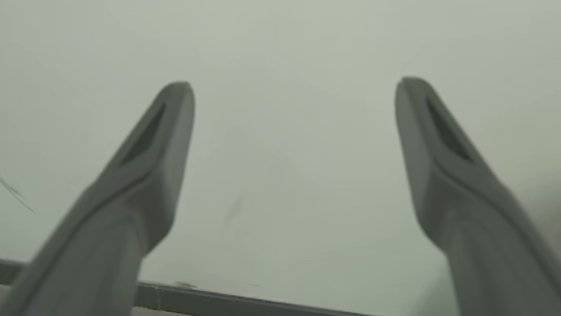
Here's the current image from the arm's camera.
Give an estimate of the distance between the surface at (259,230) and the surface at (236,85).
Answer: 0.185 m
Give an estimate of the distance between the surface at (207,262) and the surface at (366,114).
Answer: 0.283 m
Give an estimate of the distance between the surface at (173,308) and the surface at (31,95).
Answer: 0.328 m
